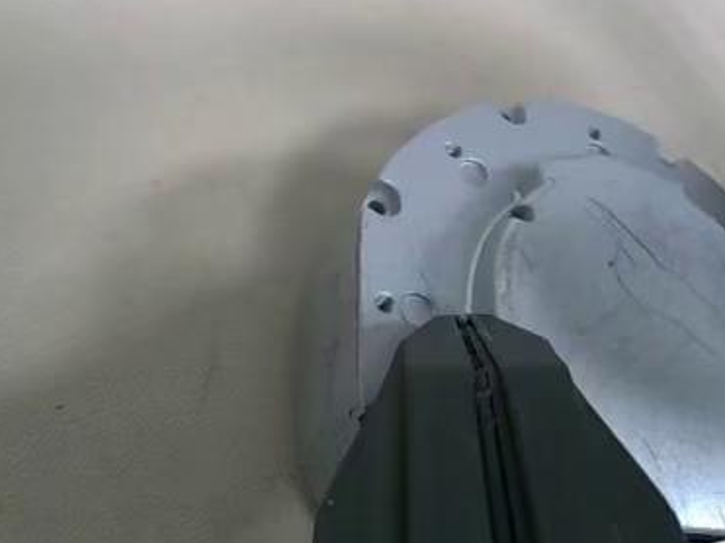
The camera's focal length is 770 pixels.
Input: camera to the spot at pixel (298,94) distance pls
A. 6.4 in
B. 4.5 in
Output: A.
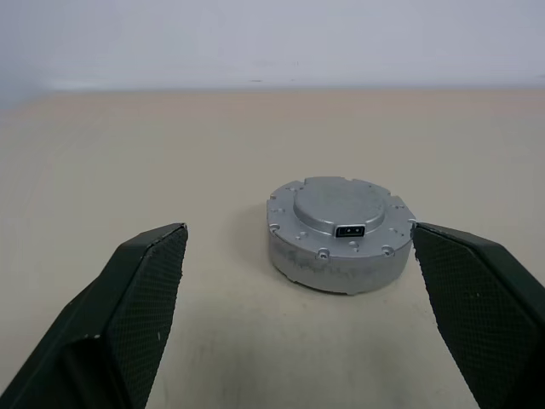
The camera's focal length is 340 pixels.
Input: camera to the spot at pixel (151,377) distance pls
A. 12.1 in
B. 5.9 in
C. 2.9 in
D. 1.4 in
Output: C.
